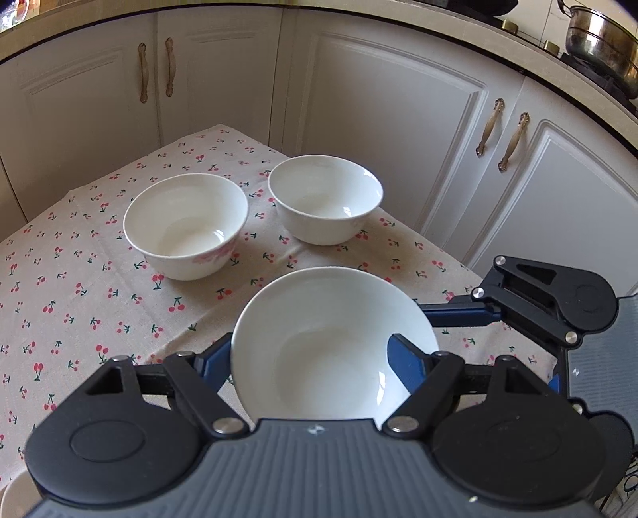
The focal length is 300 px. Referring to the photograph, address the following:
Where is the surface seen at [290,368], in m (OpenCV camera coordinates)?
(-0.013, 0.052, 0.148)

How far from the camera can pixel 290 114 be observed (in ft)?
2.660

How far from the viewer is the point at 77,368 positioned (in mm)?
173

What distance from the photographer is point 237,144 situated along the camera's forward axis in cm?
41.2

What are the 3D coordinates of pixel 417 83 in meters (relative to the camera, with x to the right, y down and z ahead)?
(0.223, -0.405, 0.534)

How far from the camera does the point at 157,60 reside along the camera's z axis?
1.476 ft

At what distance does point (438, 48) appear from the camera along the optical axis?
450mm

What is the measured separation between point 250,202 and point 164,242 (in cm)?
10.6

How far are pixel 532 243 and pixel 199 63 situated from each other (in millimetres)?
872

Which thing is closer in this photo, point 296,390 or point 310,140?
point 296,390

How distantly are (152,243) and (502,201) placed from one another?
65.2 centimetres

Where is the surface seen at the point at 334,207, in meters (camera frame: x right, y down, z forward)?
(0.021, -0.068, 0.334)

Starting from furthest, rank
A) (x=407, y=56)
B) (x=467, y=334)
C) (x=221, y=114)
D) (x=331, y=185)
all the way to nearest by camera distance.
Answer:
(x=221, y=114), (x=407, y=56), (x=331, y=185), (x=467, y=334)

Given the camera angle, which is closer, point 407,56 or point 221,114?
point 407,56

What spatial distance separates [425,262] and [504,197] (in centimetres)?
40.9

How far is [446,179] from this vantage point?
0.630m

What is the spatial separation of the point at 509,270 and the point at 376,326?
0.288ft

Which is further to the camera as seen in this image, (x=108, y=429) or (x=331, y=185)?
(x=331, y=185)

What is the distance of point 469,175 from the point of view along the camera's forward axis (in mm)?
580

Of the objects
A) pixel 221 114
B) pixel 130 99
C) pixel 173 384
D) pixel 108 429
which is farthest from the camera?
pixel 221 114

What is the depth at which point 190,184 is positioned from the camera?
0.263 meters

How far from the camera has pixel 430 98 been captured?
54.0 centimetres

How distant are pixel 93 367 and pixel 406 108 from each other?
719mm
